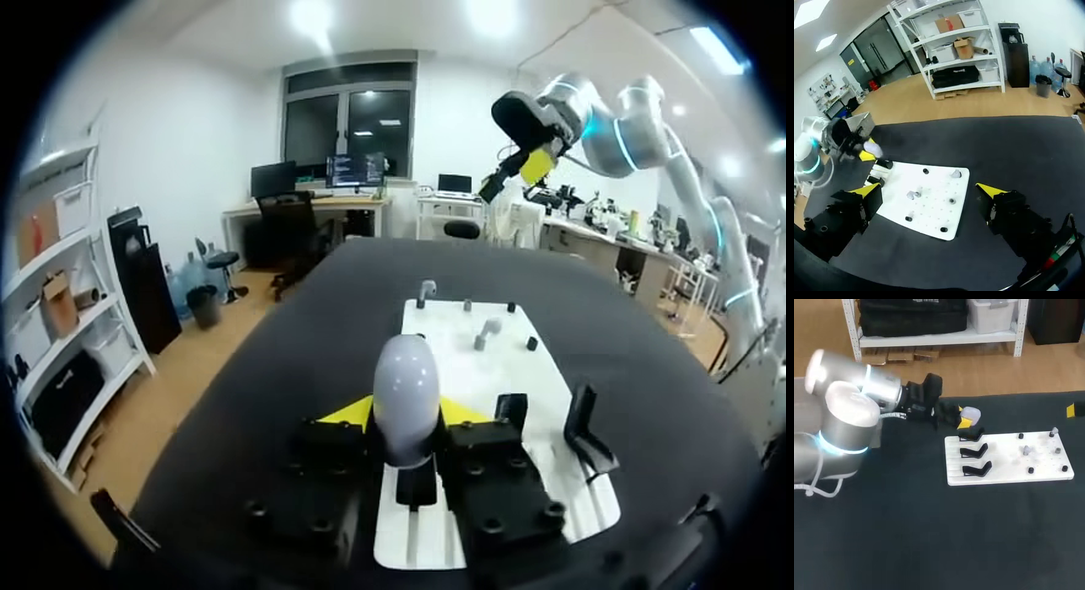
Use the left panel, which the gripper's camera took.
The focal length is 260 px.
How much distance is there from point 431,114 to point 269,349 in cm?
285.5

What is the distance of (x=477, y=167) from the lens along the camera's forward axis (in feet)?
7.922

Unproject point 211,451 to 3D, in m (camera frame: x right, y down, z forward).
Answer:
(-0.146, 0.114, 0.129)

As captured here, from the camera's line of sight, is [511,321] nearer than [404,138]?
Yes

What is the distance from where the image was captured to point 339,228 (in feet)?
7.352

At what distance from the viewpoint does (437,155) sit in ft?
7.958

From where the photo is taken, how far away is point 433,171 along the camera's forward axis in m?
2.515

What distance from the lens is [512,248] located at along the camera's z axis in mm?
642

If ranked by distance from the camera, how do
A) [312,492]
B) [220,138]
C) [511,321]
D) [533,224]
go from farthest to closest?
[220,138] > [533,224] > [511,321] > [312,492]

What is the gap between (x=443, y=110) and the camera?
2.174 m

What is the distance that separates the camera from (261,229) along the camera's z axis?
2527 mm

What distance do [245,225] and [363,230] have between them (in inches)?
58.69

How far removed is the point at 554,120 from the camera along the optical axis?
24.5 centimetres

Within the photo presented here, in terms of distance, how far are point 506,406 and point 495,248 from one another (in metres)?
0.555

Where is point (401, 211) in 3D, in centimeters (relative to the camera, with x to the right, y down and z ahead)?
(-3.9, -93.2, 260.8)

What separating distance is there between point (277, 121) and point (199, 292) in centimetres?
235.9

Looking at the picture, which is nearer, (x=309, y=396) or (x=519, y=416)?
(x=519, y=416)

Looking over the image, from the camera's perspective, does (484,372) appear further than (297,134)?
No

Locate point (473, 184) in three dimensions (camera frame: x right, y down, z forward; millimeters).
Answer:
(739, -1245, 2517)

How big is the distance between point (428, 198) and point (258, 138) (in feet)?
7.067

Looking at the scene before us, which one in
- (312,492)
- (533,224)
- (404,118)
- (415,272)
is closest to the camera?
(312,492)

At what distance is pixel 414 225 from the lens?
2648 millimetres

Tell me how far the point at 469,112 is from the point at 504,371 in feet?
9.468
